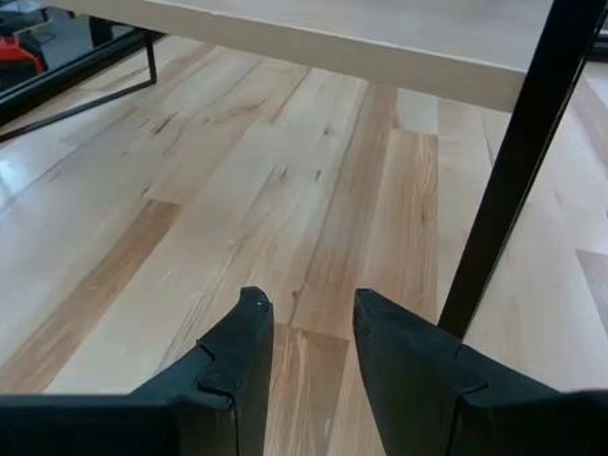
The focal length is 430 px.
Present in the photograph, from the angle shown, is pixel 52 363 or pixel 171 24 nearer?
pixel 171 24

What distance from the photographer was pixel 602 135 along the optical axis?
349 millimetres

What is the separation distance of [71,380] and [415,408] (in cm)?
16.3

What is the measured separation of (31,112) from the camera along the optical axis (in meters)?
0.367

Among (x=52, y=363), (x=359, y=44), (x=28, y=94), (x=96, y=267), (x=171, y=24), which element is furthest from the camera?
(x=28, y=94)

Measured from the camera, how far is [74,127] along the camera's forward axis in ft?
1.140

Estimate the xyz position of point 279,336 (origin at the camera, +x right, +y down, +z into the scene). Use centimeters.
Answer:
(-1.2, 5.1, 20.1)

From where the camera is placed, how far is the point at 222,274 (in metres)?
0.229

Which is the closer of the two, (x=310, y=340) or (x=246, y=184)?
(x=310, y=340)

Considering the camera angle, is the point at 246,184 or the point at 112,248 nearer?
the point at 112,248

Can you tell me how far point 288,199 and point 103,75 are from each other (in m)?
0.285

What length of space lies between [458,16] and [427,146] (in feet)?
0.668

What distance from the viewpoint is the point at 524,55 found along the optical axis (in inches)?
4.32

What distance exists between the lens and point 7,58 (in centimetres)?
199.1

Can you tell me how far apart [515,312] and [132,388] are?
0.182m

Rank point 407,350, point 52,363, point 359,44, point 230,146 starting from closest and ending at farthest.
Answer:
point 407,350 < point 359,44 < point 52,363 < point 230,146

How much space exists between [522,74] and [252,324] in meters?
0.081

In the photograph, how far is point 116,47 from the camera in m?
0.469

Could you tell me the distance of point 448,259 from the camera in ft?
0.797

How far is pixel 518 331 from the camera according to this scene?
20.7 centimetres

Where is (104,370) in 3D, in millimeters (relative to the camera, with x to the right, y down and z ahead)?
(-88, 63, 183)

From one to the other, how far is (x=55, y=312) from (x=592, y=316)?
0.862ft

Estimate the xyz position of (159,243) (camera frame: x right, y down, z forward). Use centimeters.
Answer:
(-8.5, 0.9, 24.5)
